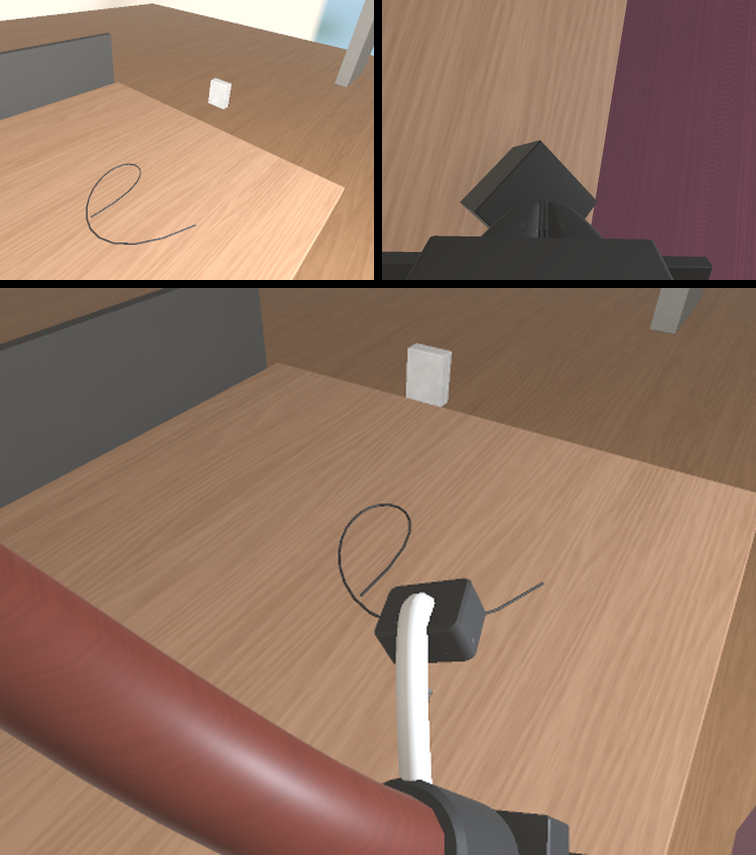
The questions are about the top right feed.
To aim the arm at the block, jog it 0.010 meters to the left and 0.010 meters up.
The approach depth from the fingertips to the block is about 0.013 meters.
